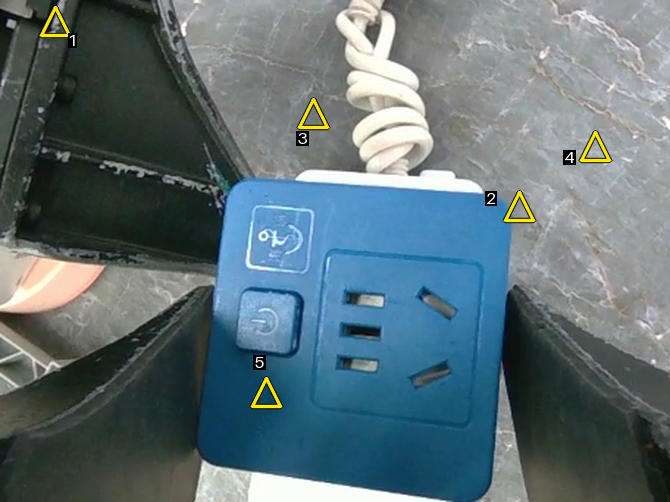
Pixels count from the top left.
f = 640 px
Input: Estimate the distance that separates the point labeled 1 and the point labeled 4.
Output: about 8.3 in
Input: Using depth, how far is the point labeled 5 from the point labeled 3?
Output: about 7.6 in
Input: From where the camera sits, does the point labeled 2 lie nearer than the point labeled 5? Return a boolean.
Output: false
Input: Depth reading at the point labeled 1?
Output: about 5.3 in
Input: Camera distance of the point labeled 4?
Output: about 10.2 in
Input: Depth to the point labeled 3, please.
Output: about 11.6 in
